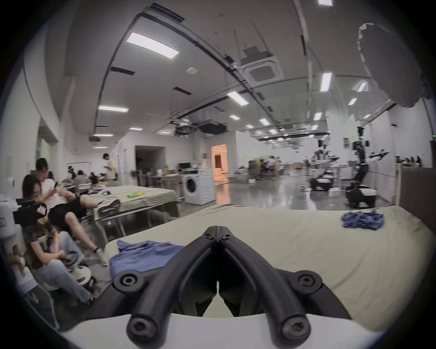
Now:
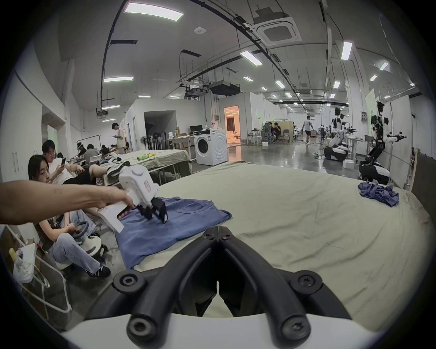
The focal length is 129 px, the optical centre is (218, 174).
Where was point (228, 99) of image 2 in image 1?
[215, 137]
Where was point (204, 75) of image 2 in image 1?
[194, 114]
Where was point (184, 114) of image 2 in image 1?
[174, 151]
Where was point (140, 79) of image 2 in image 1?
[134, 111]
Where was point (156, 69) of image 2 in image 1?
[150, 104]
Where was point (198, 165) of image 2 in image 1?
[186, 204]
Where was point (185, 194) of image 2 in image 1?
[176, 239]
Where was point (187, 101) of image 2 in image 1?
[176, 138]
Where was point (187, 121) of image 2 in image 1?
[176, 158]
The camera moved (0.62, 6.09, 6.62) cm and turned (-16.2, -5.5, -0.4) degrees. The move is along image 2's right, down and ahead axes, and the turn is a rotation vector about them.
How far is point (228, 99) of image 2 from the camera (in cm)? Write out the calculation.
Same point in image 1: (215, 137)
Lens distortion: too large to triangulate
Depth ≈ 705.6 cm
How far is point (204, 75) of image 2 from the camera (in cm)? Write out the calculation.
Same point in image 1: (194, 114)
Lens distortion: too large to triangulate
Depth ≈ 635.0 cm
